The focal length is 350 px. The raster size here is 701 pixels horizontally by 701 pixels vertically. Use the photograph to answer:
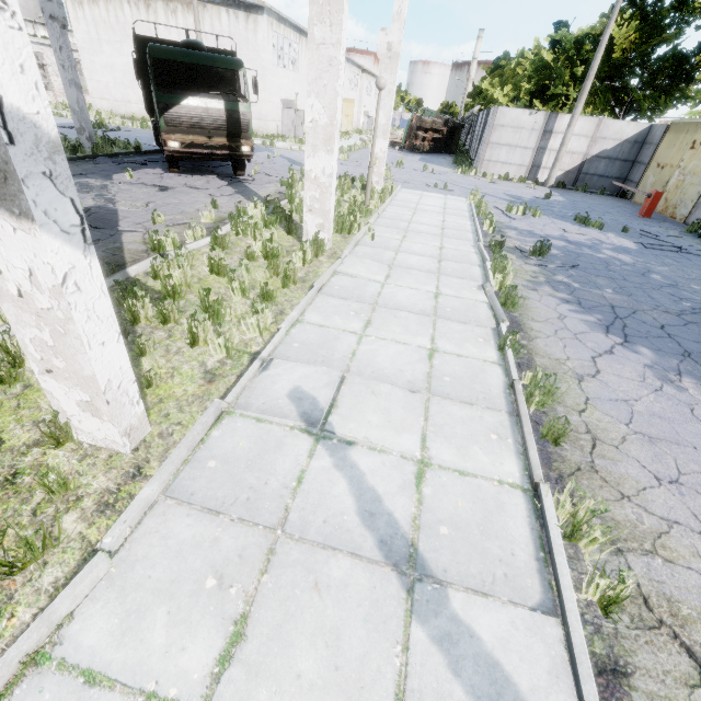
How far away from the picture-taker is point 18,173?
1802mm

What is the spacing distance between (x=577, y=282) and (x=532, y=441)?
6.01 meters

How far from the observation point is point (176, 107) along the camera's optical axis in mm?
10984

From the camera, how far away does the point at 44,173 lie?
6.31 feet

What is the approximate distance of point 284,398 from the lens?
3.75 m

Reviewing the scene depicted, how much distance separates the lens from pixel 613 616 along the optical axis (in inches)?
93.6

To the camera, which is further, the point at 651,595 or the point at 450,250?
the point at 450,250

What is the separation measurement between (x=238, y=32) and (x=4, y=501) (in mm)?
33851

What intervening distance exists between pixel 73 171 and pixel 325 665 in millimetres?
15571

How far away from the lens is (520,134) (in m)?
21.2

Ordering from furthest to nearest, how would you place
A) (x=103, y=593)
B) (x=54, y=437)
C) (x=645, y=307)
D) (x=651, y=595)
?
(x=645, y=307)
(x=54, y=437)
(x=651, y=595)
(x=103, y=593)

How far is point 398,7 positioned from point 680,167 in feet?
50.5

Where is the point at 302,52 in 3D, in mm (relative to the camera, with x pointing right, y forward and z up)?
(-4303, 31656, 26957)

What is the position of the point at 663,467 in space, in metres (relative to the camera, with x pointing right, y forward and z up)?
(3.15, 3.54, -1.18)

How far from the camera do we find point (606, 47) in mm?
19219

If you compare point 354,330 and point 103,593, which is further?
point 354,330

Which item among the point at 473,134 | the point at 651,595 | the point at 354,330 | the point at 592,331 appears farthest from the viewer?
the point at 473,134

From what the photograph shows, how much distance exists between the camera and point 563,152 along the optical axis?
20.2 m

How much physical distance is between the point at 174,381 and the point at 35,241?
208 cm

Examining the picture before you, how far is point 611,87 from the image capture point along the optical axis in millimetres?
20484

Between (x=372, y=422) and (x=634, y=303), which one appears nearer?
(x=372, y=422)

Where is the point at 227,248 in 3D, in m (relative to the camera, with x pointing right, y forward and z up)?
(-2.56, 7.29, 2.13)

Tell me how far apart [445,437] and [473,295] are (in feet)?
12.7
